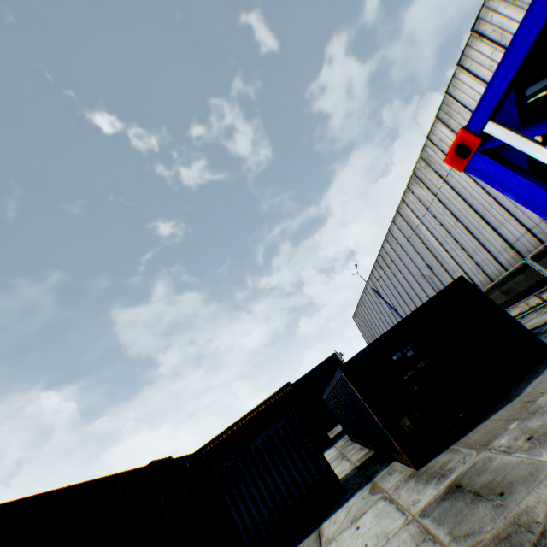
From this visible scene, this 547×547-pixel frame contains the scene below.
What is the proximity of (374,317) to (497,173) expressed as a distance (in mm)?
41144

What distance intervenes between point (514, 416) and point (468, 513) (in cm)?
279

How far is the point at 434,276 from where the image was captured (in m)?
23.0

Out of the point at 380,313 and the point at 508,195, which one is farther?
the point at 380,313

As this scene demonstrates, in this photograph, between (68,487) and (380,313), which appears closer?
(68,487)

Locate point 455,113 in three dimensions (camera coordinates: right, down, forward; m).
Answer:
(10.57, -9.28, 15.84)

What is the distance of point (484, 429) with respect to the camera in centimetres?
632

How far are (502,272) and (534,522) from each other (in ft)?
57.7

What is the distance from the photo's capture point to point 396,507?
5.95 m

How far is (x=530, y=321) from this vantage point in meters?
12.5

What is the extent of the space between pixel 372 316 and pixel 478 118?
42.1 meters

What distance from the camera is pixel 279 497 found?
9.23 meters

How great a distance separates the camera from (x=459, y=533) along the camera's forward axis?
157 inches

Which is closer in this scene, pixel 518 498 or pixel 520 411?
pixel 518 498

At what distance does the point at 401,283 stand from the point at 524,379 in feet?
74.7

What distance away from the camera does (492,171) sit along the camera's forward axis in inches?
58.7

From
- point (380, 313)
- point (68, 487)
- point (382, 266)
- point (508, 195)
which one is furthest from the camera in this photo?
point (380, 313)

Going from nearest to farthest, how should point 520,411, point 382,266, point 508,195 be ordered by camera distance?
point 508,195 < point 520,411 < point 382,266

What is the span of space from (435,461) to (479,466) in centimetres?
171

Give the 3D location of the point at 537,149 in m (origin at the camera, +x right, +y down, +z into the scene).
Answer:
(1.21, -0.57, 1.25)

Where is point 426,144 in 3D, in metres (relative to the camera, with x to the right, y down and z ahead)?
(10.49, -8.85, 18.70)

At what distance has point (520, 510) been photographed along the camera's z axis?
3.59m

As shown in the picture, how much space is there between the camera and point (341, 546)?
609 centimetres
